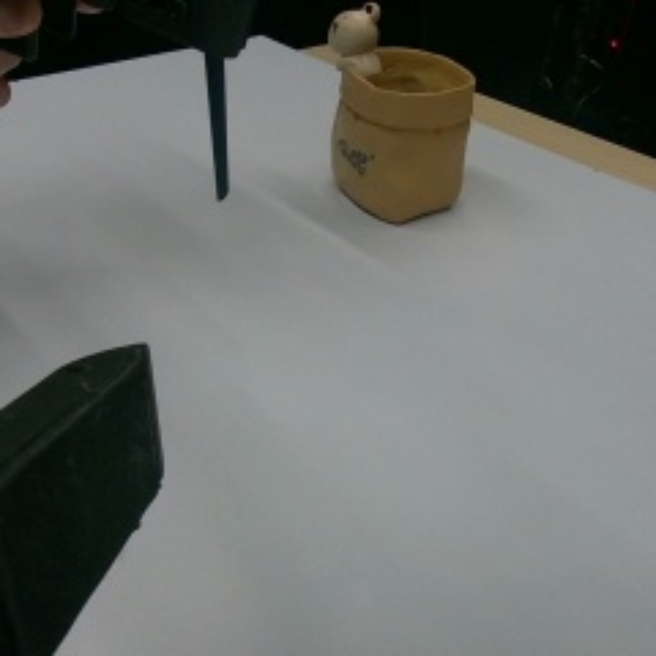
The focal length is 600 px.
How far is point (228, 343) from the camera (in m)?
0.262
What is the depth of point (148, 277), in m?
0.295
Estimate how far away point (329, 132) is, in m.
0.442
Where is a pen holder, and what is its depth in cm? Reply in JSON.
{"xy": [408, 105], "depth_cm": 29.7}
